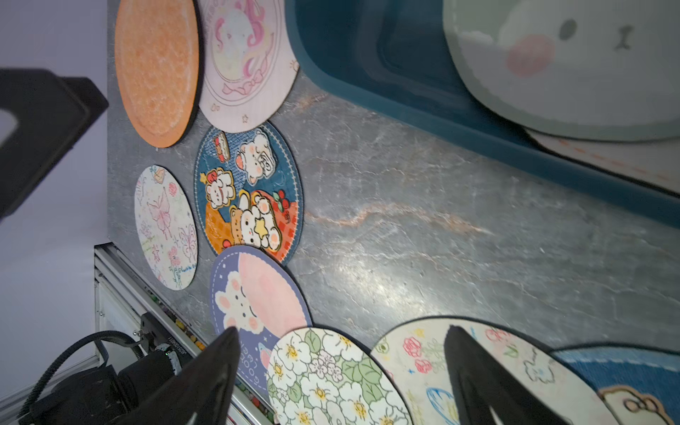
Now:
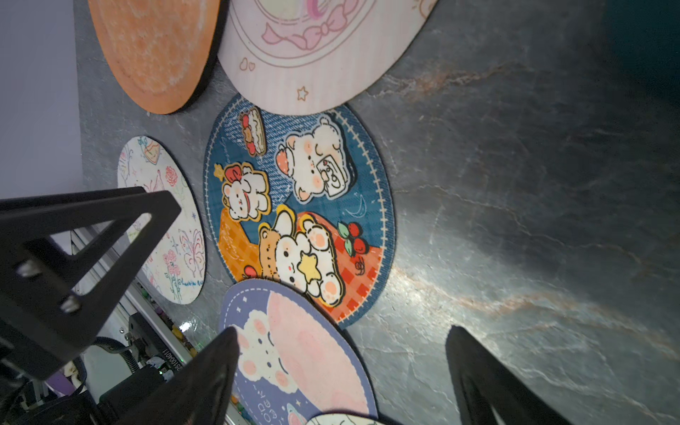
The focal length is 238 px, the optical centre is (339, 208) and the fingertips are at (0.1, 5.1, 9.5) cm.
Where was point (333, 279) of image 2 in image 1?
[274, 231]
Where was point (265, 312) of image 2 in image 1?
[237, 270]
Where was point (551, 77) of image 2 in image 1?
[350, 90]
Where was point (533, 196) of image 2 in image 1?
[357, 151]
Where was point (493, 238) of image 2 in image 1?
[346, 179]
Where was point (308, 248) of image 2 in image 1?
[258, 214]
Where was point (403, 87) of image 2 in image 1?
[293, 107]
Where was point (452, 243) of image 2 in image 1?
[329, 188]
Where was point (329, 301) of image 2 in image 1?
[274, 248]
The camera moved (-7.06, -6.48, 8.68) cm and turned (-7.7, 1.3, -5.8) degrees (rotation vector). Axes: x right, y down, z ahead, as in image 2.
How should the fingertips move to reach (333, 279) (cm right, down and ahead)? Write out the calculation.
Same point in image 1: (274, 231)
Lens distortion: small
Corrected for the turn = (274, 231) rotated by (7.7, -1.3, 5.8) degrees = (268, 192)
Disparity in y = 192 - 279 = -87 px
Pixels from centre = 192 - 208 = -16 px
Depth = (focal length · move down - pixels from centre · move ahead) / disparity = (238 · (-6.48) - (-16) · 8.68) / (-87) = (-1542.24 - (-138.88)) / (-87) = -1403.36 / (-87) = 16.1 cm
Right of the camera ≈ -0.4 cm
Down from the camera ≈ 4.4 cm
From the fingertips = (right, down, depth) - fingertips = (-0.4, 4.4, 16.1) - (0.1, 5.1, 9.5) = (-0.5, -0.7, 6.6) cm
Between the fingers? no
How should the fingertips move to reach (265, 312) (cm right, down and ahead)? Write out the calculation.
Same point in image 1: (237, 270)
Lens distortion: small
Corrected for the turn = (237, 270) rotated by (7.7, -1.3, 5.8) degrees = (229, 227)
Disparity in y = 227 - 312 = -85 px
Pixels from centre = 227 - 208 = 19 px
Depth = (focal length · move down - pixels from centre · move ahead) / disparity = (238 · (-6.48) - 19 · 8.68) / (-85) = (-1542.24 - 164.92) / (-85) = -1707.16 / (-85) = 20.1 cm
Right of the camera ≈ -6.3 cm
Down from the camera ≈ 8.1 cm
From the fingertips = (right, down, depth) - fingertips = (-6.3, 8.1, 20.1) - (0.1, 5.1, 9.5) = (-6.4, 3.0, 10.6) cm
Between the fingers? no
